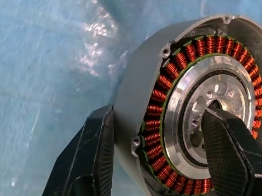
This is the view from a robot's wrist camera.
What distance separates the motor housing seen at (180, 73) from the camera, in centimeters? The depth is 9.6 cm.
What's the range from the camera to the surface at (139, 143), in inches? That's 3.6 in.
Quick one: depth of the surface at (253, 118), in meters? The depth is 0.121 m.
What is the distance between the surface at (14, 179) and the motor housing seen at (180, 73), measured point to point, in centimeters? The distance is about 9.6 cm.
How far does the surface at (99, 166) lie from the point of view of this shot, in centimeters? 6.7 cm, roughly.
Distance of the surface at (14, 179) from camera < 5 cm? nope
